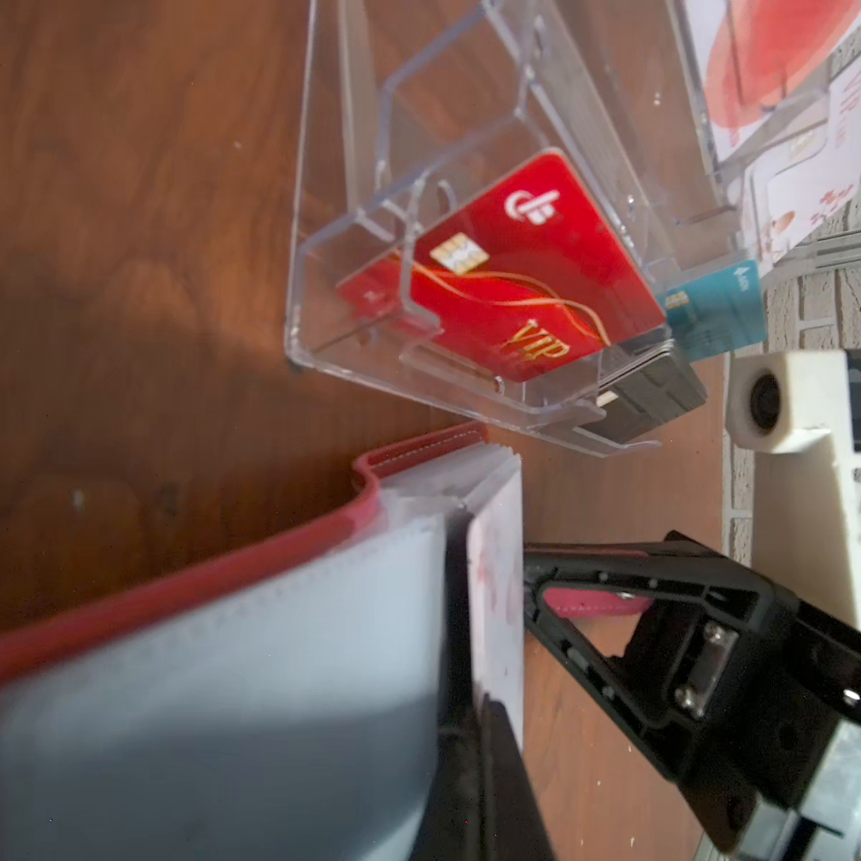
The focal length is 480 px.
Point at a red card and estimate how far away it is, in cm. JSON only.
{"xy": [529, 282], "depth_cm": 11.1}
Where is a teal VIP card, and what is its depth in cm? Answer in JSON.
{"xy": [716, 312], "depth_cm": 18.9}
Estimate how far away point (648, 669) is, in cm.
16.2
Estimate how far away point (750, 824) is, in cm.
12.5
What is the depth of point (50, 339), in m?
0.067
